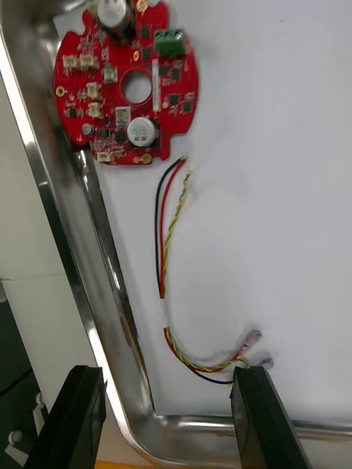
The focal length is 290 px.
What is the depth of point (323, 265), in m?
0.17
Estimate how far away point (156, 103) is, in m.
0.17
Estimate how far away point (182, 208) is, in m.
0.19
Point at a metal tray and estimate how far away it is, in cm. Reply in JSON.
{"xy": [70, 193], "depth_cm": 19.2}
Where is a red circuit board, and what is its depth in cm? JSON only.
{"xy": [71, 91], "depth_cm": 18.0}
